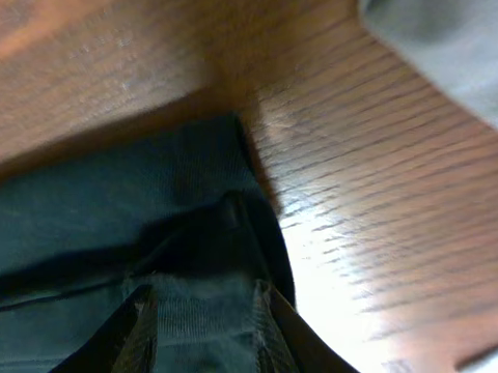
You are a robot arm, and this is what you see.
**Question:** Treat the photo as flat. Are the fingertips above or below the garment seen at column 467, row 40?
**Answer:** Below.

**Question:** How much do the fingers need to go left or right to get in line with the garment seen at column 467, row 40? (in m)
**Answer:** 0.057 m right.

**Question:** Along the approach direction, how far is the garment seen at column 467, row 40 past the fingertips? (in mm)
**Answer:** 7 mm.

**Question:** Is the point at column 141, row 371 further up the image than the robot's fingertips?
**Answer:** No.

